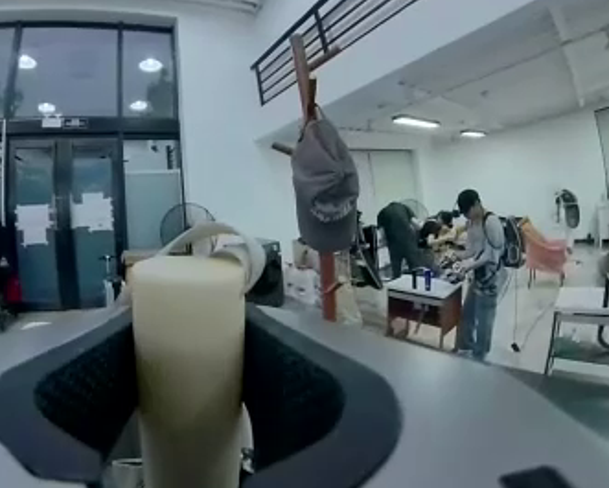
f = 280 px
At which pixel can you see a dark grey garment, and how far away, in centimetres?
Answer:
column 324, row 183, 50 centimeters
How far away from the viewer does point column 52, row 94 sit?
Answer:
230 centimeters
